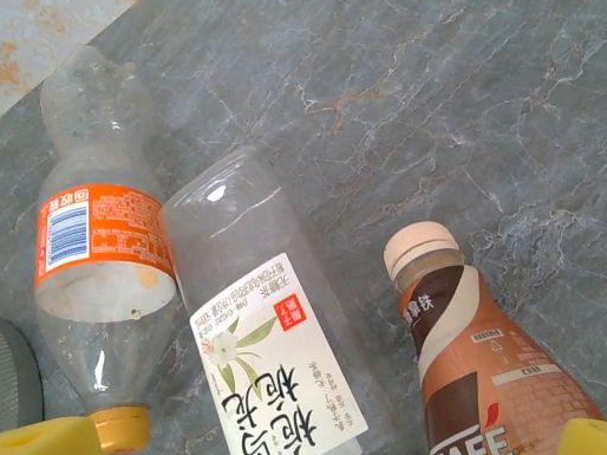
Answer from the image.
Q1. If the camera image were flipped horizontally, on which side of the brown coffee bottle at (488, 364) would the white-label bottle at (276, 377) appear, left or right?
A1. Right

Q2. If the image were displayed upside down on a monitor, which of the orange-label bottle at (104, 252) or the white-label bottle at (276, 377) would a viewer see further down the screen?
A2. The orange-label bottle

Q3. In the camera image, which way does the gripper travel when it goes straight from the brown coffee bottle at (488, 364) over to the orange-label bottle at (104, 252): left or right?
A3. Left

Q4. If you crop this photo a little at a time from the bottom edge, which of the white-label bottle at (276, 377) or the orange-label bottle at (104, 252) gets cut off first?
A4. The white-label bottle

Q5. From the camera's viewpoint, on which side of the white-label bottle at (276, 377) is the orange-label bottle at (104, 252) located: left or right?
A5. Left

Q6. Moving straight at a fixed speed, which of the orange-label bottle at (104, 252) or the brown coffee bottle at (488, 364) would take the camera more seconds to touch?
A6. The orange-label bottle

